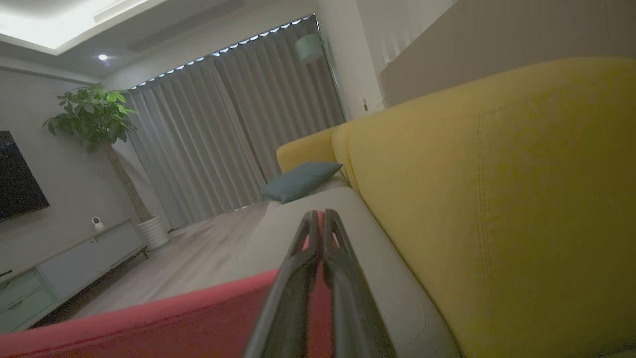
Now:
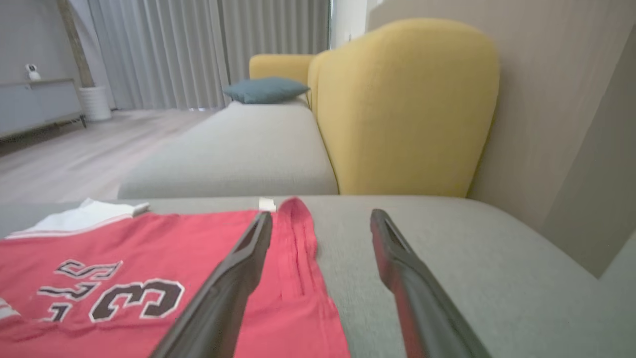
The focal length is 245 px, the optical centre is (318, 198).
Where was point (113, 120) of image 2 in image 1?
[171, 243]
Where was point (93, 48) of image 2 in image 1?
[145, 184]
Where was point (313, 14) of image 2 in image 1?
[320, 92]
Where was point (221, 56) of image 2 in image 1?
[250, 156]
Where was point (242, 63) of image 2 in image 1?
[270, 154]
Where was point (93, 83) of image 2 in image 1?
[149, 215]
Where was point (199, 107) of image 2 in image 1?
[243, 206]
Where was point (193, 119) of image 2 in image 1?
[239, 221]
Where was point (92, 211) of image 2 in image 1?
out of view
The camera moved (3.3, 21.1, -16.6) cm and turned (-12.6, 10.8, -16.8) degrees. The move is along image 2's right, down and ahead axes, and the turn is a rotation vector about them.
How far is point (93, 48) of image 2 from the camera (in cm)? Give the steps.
Same point in image 1: (145, 184)
Lens distortion: too large to triangulate
Depth by eye ~ 290.1 cm
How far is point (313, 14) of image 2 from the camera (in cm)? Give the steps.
Same point in image 1: (320, 92)
Lens distortion: small
Without the rotation = (320, 92) rotated by (12.6, -10.8, 16.8) degrees = (315, 19)
Disparity in y = 19 - 14 = 5 px, too small to triangulate
Depth by eye ~ 307.5 cm
